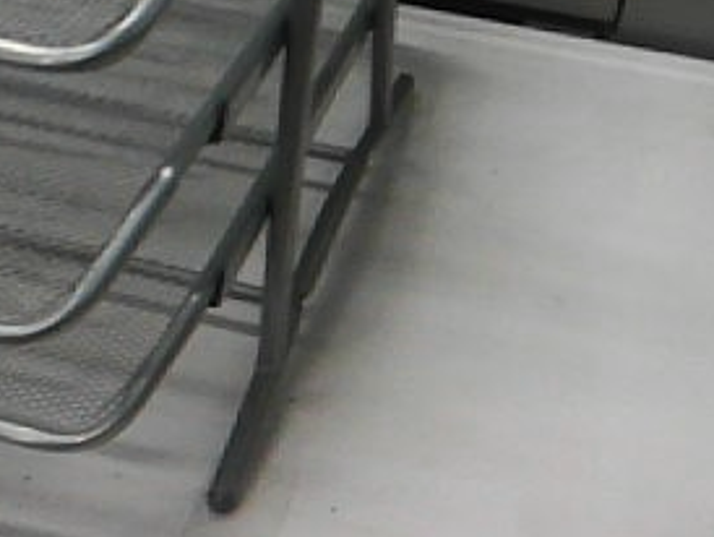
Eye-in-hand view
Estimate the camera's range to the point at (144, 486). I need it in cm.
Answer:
41.7 centimetres
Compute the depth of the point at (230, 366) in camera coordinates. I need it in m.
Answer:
0.465 metres
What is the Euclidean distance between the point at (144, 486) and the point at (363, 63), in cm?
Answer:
27.0 centimetres
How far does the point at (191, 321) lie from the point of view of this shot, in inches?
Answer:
15.0 inches
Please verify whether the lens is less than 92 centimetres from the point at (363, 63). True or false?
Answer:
true
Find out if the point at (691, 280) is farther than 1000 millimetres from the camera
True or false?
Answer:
false
